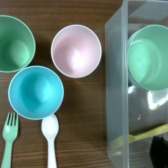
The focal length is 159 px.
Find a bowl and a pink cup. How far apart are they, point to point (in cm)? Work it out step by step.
Bowl: pixel (154, 57), depth ≈ 33.1 cm
Pink cup: pixel (76, 51), depth ≈ 31.1 cm
Offset in the image plane ≈ 16.7 cm
Depth offset = 33.1 - 31.1 = 2.0 cm
Total distance = √(offset in the image plane² + depth offset²) = √(16.7² + 2.0²) = 16.8 cm
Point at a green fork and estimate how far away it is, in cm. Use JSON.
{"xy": [9, 141], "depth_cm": 29.3}
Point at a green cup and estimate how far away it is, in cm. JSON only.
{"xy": [5, 43], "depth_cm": 27.7}
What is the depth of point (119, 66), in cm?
25.2
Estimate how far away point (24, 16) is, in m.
0.292
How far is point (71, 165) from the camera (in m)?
0.328
